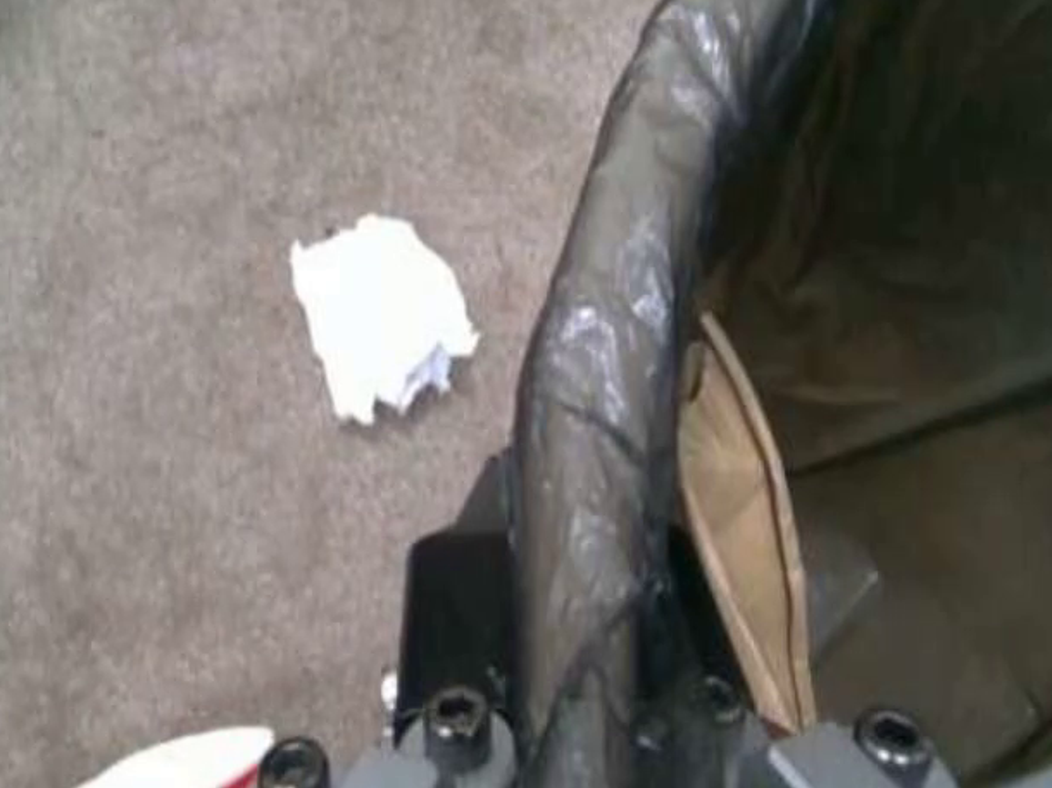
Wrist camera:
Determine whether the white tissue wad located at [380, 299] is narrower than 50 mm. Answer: nope
